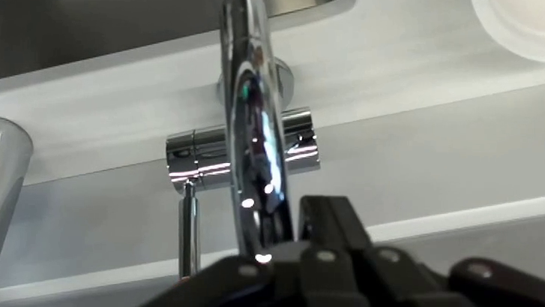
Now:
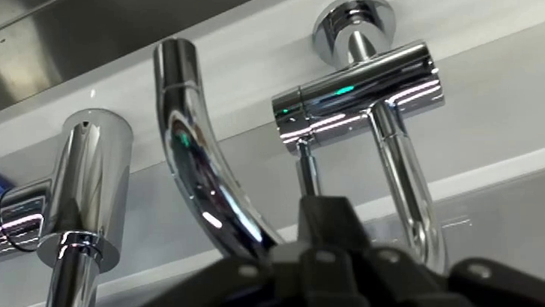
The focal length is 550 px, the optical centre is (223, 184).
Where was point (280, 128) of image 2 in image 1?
[170, 167]
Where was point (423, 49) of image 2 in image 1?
[309, 115]
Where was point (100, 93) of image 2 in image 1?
[6, 102]
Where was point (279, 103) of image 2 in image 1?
[173, 143]
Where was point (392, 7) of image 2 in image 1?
[292, 72]
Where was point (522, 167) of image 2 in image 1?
[380, 235]
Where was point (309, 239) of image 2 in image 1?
on the gripper
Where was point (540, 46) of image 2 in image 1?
[412, 130]
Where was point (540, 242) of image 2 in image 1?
hidden
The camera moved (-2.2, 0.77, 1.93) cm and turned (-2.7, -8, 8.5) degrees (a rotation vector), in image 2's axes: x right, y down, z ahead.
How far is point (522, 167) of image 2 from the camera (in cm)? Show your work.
In image 1: (380, 235)
Lens distortion: small
Without the rotation = (380, 235) rotated by (2.7, 8, -8.5) degrees = (471, 180)
Shift in x = 471 - 522 = -51 px
Pixels from centre = 471 - 223 = 248 px
Depth = (focal length × move right - pixels from centre × move ahead) / shift = (550 × (-2.2) - 248 × 1.93) / (-51) = (-1210 - 478.64) / (-51) = -1688.64 / (-51) = 33.1 cm
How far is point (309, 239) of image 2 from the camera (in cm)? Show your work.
In image 1: it moves with the camera, so can't triangulate
Estimated depth ≈ 14.6 cm
